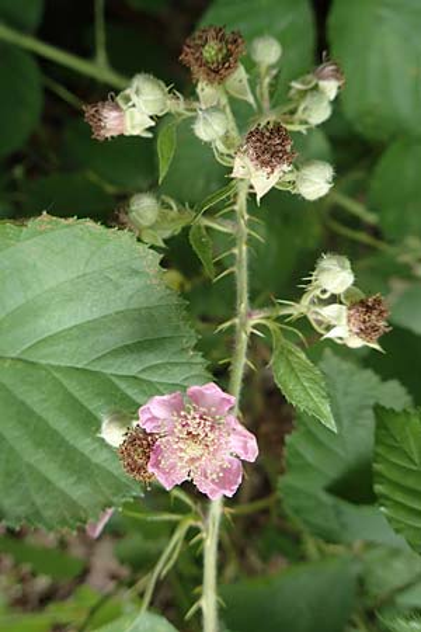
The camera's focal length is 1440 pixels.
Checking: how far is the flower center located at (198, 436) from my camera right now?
I'd estimate 29.5 cm.
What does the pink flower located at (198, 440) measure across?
That'd be about 2.3 cm.
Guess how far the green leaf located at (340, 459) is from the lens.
It's roughly 35.1 cm from the lens.
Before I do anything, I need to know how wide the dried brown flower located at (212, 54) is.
The dried brown flower located at (212, 54): about 1.3 cm.
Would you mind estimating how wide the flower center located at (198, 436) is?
Approximately 1.1 cm.
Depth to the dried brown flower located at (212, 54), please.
29.9 cm, roughly.
